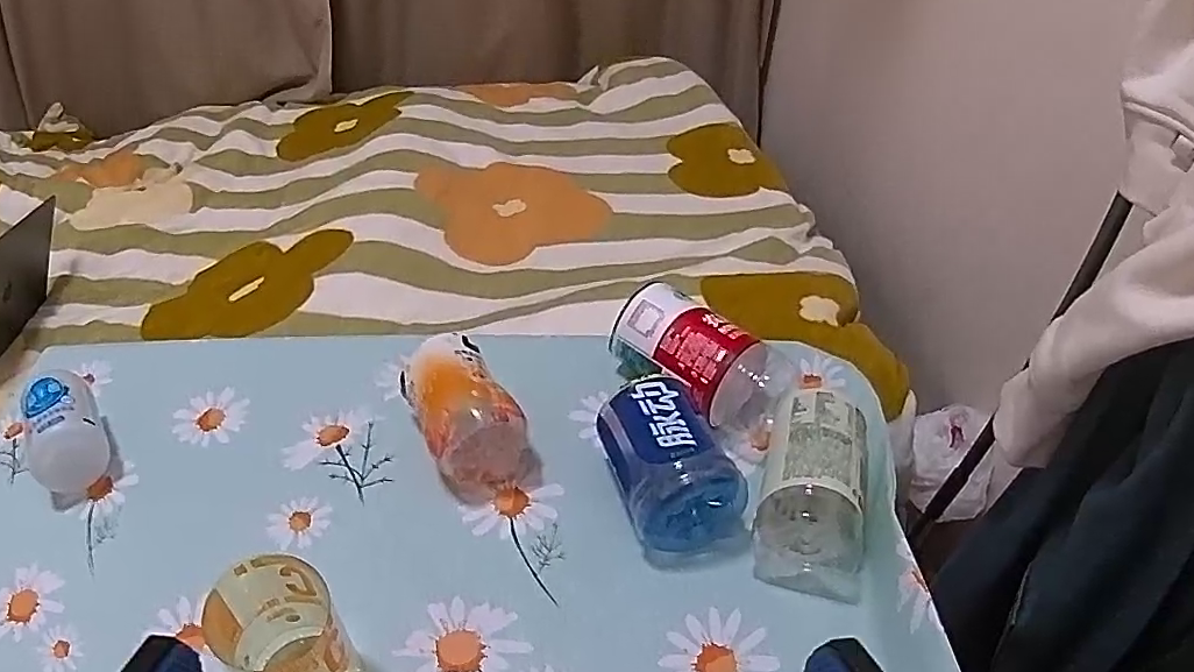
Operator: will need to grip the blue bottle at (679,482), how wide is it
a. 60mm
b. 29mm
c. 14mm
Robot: a
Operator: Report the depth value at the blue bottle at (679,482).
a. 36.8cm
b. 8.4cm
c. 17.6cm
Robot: a
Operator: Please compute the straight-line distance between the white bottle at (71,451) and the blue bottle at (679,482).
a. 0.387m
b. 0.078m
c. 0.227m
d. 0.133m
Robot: a
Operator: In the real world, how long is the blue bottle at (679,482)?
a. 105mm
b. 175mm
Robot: a
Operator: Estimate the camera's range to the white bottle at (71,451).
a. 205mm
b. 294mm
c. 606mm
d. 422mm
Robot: d
